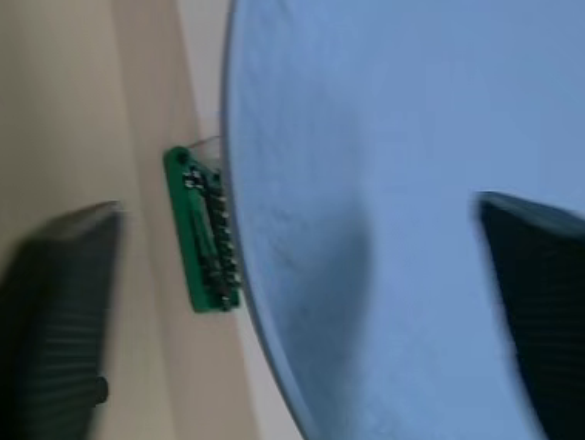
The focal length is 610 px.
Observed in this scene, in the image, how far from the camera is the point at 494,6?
142 millimetres

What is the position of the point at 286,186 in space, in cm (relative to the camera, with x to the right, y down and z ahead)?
(-0.1, -0.6, 10.6)

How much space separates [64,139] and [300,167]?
0.981 ft

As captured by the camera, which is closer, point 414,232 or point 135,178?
point 414,232

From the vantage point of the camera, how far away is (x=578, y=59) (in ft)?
0.518

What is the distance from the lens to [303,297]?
10.6cm

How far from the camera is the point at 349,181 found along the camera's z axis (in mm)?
116

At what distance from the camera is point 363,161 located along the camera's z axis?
11.8 centimetres

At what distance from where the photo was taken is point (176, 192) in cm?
54.3

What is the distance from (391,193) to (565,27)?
2.88 inches

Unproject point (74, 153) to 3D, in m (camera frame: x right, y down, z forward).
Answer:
(-0.139, -0.042, 0.378)

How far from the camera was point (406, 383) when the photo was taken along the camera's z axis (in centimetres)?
11.8

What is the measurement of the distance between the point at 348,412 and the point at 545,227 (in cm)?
4.6

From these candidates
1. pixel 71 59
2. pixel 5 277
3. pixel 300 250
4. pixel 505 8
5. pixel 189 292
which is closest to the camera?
pixel 5 277

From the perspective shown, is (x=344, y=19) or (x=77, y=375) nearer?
(x=77, y=375)

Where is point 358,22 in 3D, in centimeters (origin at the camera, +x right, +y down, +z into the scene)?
(1.3, -3.9, 12.0)

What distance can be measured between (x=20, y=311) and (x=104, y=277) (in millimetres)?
22

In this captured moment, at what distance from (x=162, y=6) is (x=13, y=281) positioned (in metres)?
0.647

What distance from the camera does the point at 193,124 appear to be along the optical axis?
668 millimetres

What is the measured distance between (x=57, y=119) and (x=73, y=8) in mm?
108

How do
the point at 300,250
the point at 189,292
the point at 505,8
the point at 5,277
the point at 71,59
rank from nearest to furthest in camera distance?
the point at 5,277 → the point at 300,250 → the point at 505,8 → the point at 71,59 → the point at 189,292

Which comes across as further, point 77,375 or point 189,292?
point 189,292

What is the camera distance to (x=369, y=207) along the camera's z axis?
118mm
